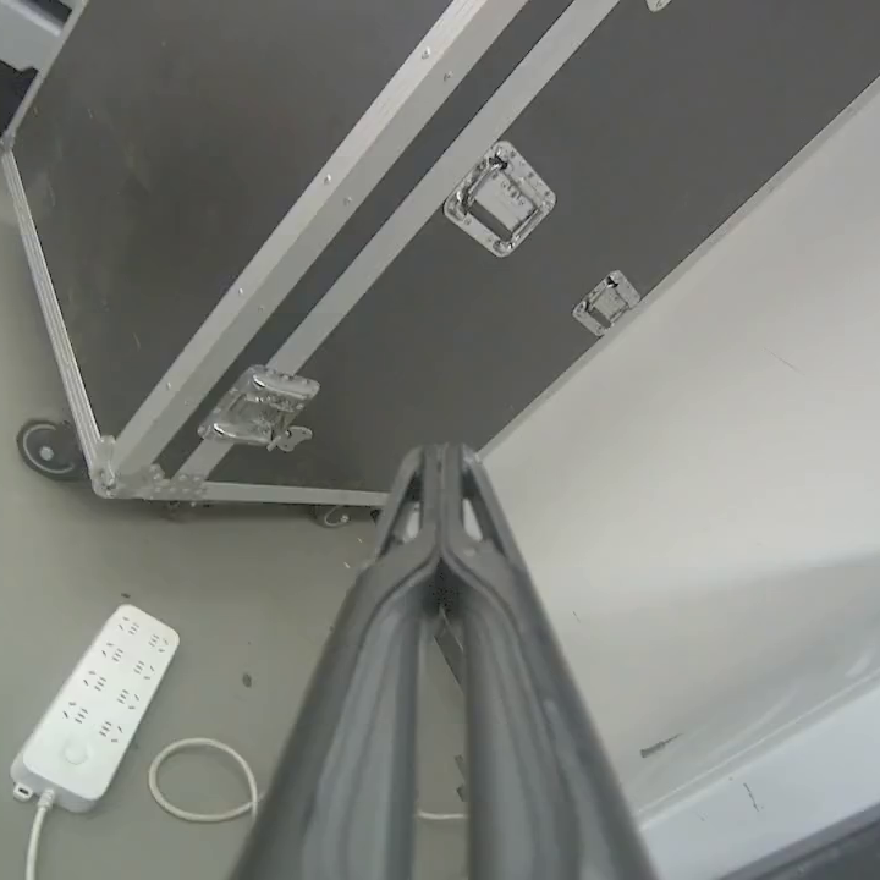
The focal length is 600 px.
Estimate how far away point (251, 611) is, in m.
1.017
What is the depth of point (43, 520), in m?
0.883
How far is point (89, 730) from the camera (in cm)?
67.8
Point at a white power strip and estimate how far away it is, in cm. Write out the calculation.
Location: (97, 708)
Edge pixels: (49, 791), (159, 622)
Size in pixels = sqrt((159 - 49)**2 + (791 - 622)**2) = 202 px
Real size ~ 25.1 cm
Distance from the camera = focal length * real size / size in pixels = 600 * 25.1 / 202 = 74.6 cm
